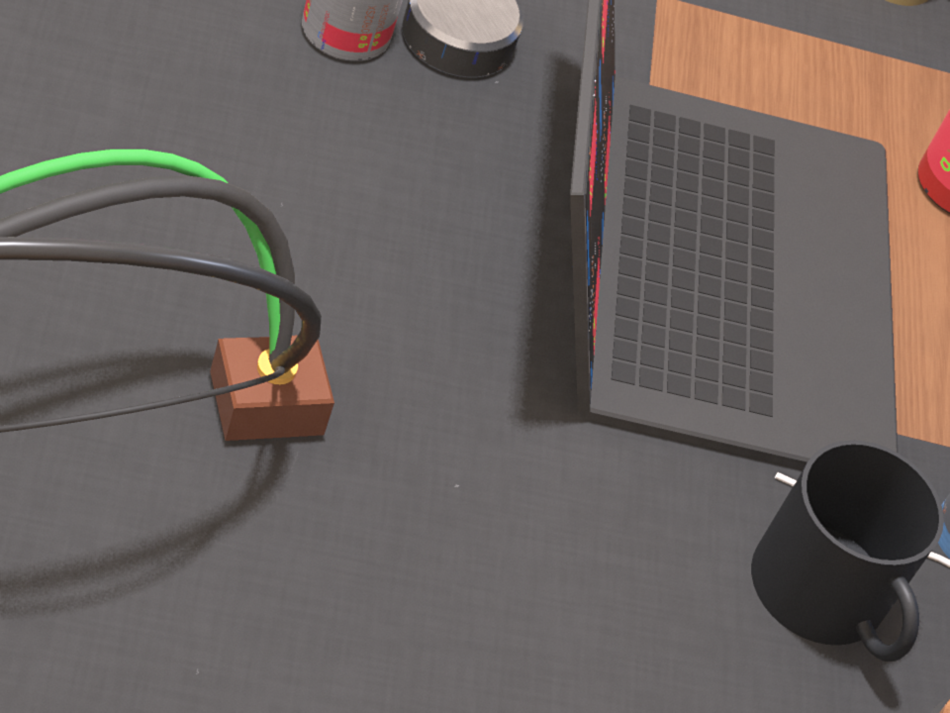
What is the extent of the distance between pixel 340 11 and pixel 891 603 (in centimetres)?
56.3

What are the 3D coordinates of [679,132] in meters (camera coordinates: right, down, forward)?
(0.149, -0.163, 1.633)

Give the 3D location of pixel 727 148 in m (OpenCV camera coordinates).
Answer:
(0.184, -0.152, 1.636)

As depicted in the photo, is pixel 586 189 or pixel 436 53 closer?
pixel 586 189

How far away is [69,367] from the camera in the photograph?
138.3 centimetres

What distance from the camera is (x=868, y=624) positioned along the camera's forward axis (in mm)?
1375

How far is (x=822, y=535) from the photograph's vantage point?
1.33 meters

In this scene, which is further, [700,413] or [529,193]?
[529,193]

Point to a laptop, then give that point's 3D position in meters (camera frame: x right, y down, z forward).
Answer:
(726, 270), at (0.175, -0.059, 1.555)

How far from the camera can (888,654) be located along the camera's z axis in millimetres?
1349

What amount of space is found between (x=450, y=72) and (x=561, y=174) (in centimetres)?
11.4

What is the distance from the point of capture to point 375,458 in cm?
139.6

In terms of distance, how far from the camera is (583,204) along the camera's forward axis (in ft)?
4.29

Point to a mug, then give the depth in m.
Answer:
[868, 522], 1.426 m

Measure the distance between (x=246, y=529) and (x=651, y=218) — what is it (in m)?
0.40

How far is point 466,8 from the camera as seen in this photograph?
5.337 feet

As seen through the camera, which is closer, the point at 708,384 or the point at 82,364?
the point at 82,364

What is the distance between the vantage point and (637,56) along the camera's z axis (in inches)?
66.66

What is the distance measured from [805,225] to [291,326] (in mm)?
430
